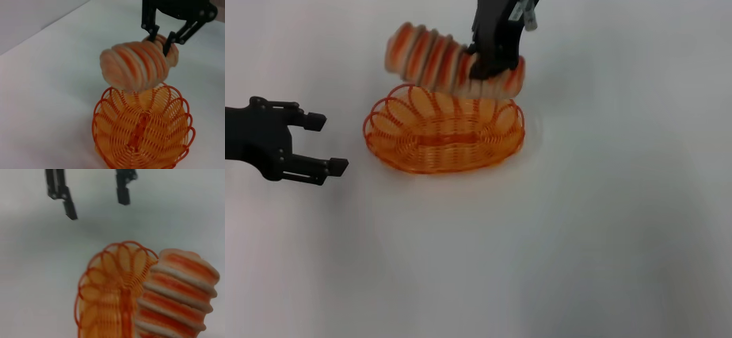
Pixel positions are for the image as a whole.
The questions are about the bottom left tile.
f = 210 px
What's the depth to the basket @ column 112, row 288? A rough figure will do.
=> 12 inches.
depth from camera for the spot at pixel column 125, row 326
A rough figure will do.
=> 12 inches.
i need the depth for the spot at pixel column 198, row 188
A rough figure will do.
=> 15 inches.
What's the distance from my viewpoint to the spot at pixel column 104, row 290? A rough figure will do.
=> 12 inches.
farther from camera: the spot at pixel column 68, row 239 than the spot at pixel column 214, row 192? Reply YES or NO.
=> NO.
Guess how far the spot at pixel column 219, row 291 is from the lens. A rough figure will do.
=> 13 inches.
